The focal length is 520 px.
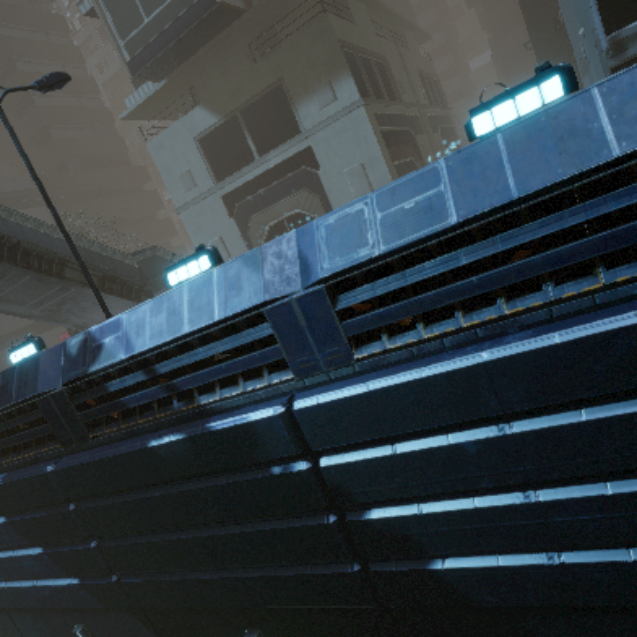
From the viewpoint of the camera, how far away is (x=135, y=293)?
20283mm

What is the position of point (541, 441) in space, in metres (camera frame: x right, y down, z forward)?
(2.54, 1.44, 6.07)

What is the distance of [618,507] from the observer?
19.6ft

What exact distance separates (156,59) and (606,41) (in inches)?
727

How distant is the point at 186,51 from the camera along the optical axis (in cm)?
2566

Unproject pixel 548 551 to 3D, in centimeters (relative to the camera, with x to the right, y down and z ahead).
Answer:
(290, 299, 658)

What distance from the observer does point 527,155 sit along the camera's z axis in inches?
237

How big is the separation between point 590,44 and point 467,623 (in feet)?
58.3

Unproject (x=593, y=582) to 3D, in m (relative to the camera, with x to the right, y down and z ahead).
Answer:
(3.36, 3.26, 6.36)

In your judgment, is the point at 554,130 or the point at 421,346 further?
the point at 421,346

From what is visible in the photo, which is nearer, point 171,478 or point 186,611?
point 171,478

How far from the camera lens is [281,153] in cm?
2686

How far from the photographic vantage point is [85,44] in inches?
2771

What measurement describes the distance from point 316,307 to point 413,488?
2.76 meters

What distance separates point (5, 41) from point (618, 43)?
47.4 meters

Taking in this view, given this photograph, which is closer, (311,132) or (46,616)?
(46,616)

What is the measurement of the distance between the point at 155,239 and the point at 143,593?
44.7m

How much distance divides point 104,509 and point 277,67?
22.4 metres

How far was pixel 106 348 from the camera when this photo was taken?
931 cm

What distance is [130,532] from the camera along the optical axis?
9.73 m

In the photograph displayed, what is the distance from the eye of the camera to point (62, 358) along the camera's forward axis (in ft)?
34.4

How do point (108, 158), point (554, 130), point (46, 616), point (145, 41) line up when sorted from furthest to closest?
point (108, 158) → point (145, 41) → point (46, 616) → point (554, 130)

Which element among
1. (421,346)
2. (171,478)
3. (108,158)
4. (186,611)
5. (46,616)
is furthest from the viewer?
(108,158)
